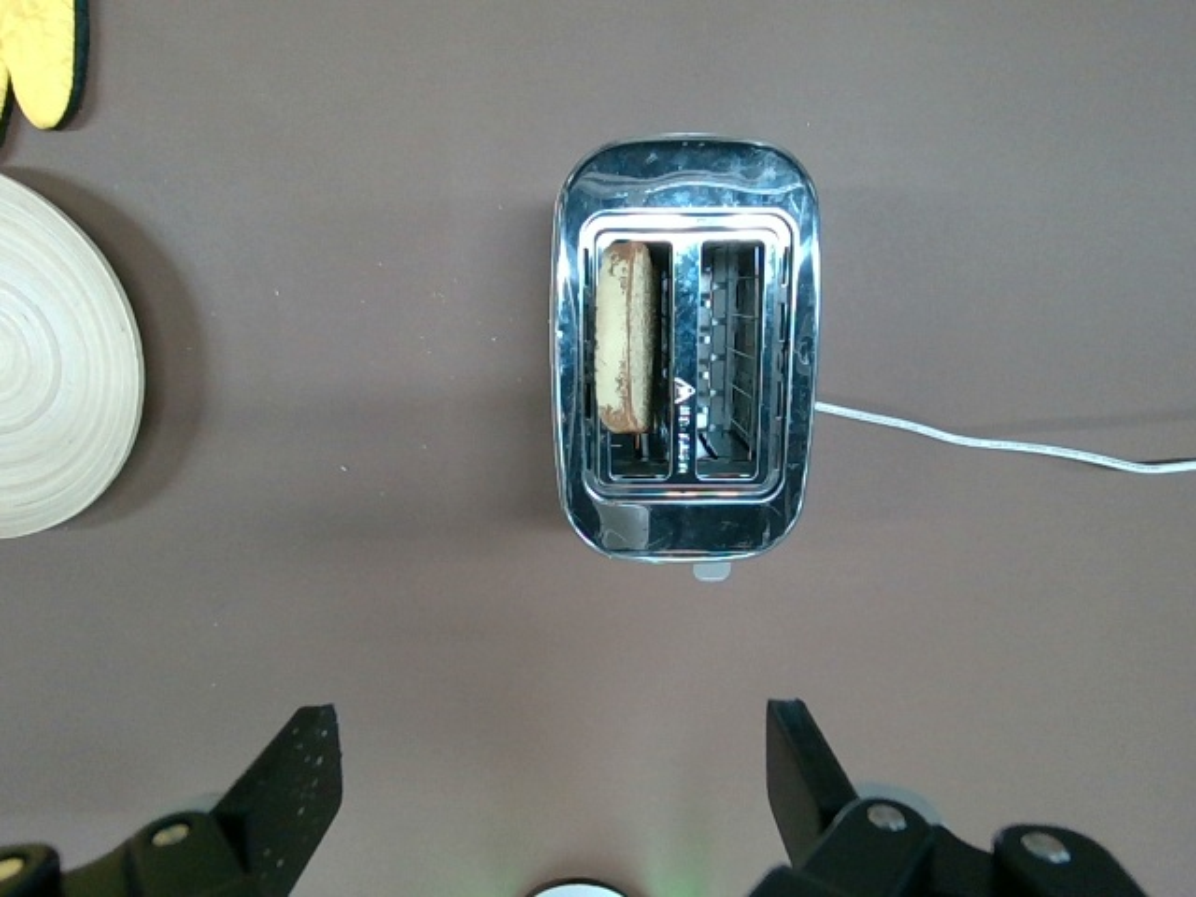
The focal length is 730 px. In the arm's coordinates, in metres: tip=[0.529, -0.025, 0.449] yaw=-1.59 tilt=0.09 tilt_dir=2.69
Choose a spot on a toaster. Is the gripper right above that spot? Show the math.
Toaster: pixel (686, 232)
Spot straight below the gripper: (597, 460)
Error right in the picture ≈ 0.053 m
Error up in the picture ≈ 0.130 m
Picture right, in the arm's axes = (cos(yaw), sin(yaw)) = (cos(-1.59), sin(-1.59)) = (-0.019, -1.000)
Picture up, in the arm's axes = (-sin(yaw), cos(yaw)) = (1.000, -0.019)
Move = error right * picture right + error up * picture up = 0.053 * (-0.019, -1.000) + 0.130 * (1.000, -0.019) = (0.129, -0.055) m
Goal = tip + move = (0.529, -0.025) + (0.129, -0.055) = (0.658, -0.080) m
Length of the move = sqrt(0.129^2 + (-0.055)^2) = 0.140 m
Lined up (within 0.02 m)? 0.140 >= 0.02, so no
